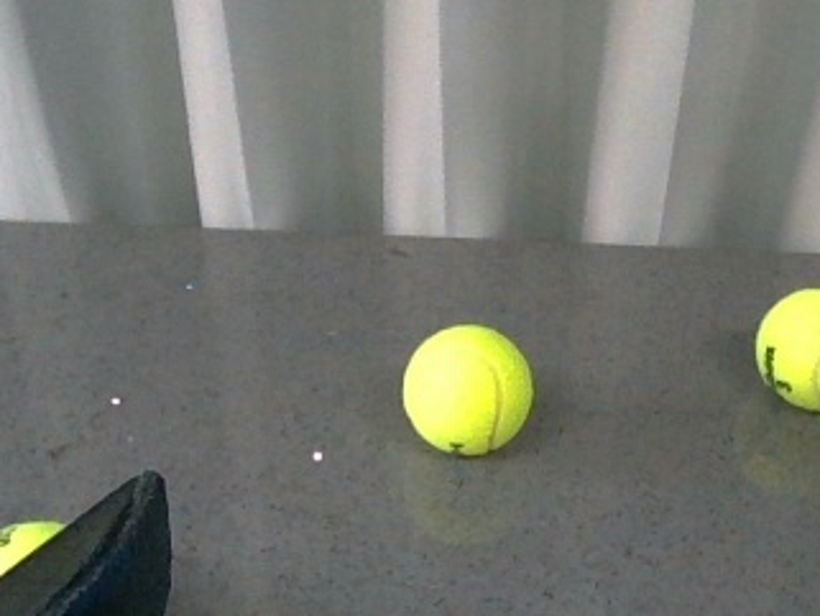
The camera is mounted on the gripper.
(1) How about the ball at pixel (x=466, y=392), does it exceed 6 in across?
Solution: No.
